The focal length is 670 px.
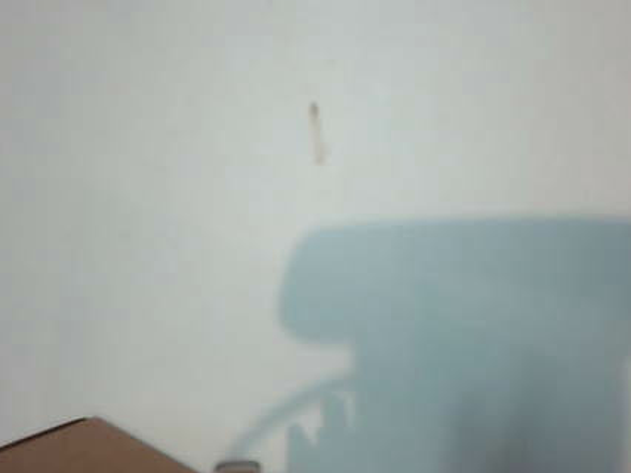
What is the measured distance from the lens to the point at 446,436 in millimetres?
138

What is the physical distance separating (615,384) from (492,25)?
0.071 metres

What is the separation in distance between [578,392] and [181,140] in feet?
0.347

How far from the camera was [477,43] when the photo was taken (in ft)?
0.433

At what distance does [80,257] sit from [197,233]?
0.041 m

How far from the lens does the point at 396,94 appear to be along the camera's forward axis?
140 mm

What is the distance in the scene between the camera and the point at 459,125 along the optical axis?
13.4cm

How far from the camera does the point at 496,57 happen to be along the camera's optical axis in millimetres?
130

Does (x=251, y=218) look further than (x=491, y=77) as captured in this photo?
Yes

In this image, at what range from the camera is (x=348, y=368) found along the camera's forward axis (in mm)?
148

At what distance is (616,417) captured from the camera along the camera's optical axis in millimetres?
123

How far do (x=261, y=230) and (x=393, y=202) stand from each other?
3.3 cm

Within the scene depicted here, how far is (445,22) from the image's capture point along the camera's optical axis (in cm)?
13.5

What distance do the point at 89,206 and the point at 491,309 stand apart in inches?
4.33

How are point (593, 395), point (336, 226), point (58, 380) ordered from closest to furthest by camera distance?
point (593, 395), point (336, 226), point (58, 380)

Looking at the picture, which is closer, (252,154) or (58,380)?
(252,154)

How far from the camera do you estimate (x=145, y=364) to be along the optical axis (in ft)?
0.576

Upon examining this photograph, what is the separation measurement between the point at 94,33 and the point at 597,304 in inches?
5.48

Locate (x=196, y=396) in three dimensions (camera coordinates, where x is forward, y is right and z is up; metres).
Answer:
(0.168, -0.030, -0.040)

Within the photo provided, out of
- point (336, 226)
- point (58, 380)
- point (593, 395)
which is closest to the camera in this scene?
point (593, 395)

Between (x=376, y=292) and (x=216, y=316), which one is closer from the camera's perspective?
(x=376, y=292)

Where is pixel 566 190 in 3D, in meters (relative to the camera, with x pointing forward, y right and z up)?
(0.126, 0.046, 0.008)

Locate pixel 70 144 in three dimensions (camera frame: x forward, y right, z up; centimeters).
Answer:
(18.4, -6.7, 2.5)
